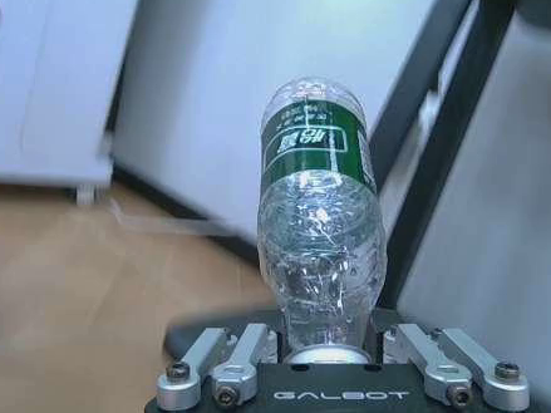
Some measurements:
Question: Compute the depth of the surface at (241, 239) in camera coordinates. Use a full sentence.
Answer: The estimated depth of the surface at (241, 239) from the camera is 105.5 cm.

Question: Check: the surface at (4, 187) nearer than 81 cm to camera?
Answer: no

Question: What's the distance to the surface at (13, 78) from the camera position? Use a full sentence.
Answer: From where the picture was taken, the surface at (13, 78) is about 86.2 cm away.

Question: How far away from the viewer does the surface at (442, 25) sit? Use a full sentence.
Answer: From the viewpoint of this photo, the surface at (442, 25) is 55.5 cm away.

